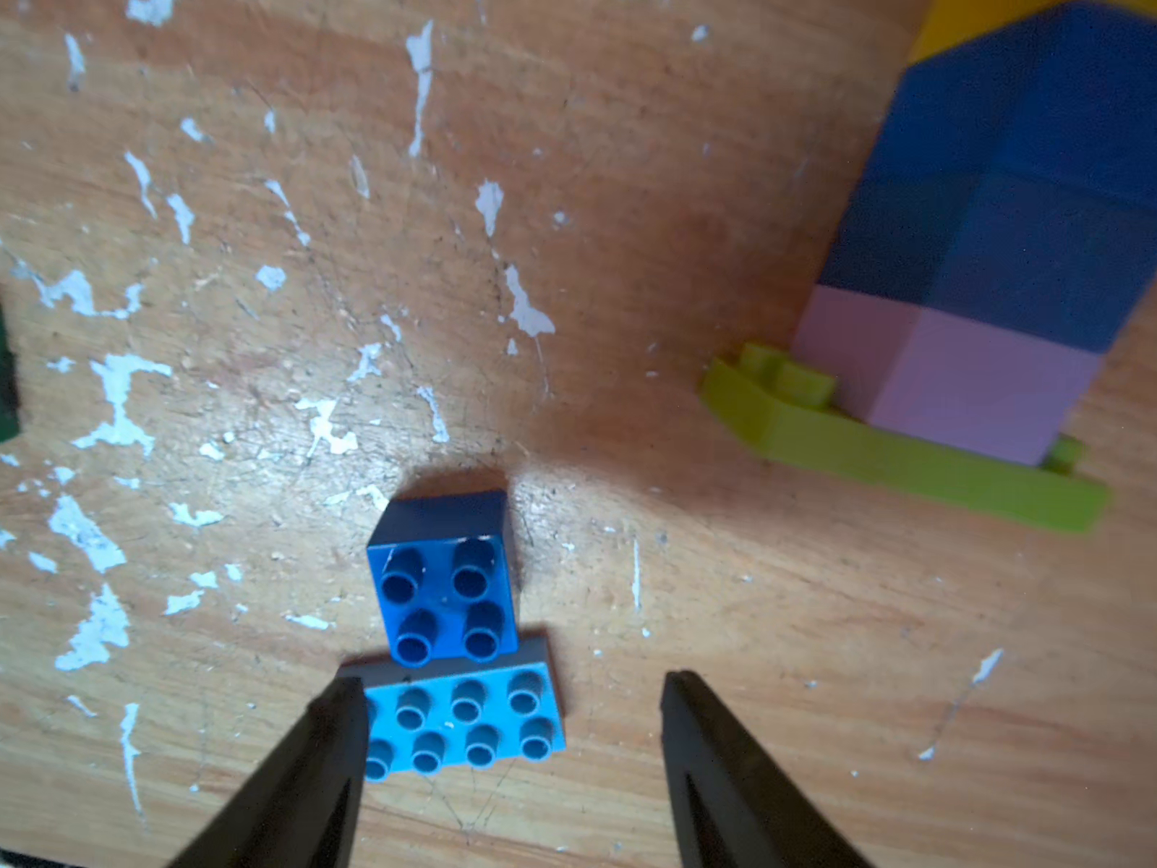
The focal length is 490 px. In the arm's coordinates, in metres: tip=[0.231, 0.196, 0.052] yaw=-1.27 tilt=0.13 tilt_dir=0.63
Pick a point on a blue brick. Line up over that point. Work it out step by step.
Blue brick: pixel (439, 544)
Spot straight below the gripper: (520, 619)
Gap right in the image ≈ -0.018 m
Gap up in the image ≈ 0.019 m
Image right, in the arm's axes = (cos(yaw), sin(yaw)) = (cos(-1.27), sin(-1.27)) = (0.296, -0.955)
Image up, in the arm's axes = (-sin(yaw), cos(yaw)) = (0.955, 0.296)
Move = gap right × image right + gap up × image up = -0.018 × (0.296, -0.955) + 0.019 × (0.955, 0.296) = (0.013, 0.023) m
Target = tip + move = (0.231, 0.196) + (0.013, 0.023) = (0.244, 0.219) m
Length of the move = √(0.013² + 0.023²) = 0.026 m
Lined up before moving (within 0.02 m)? 0.026 ≥ 0.02, so no
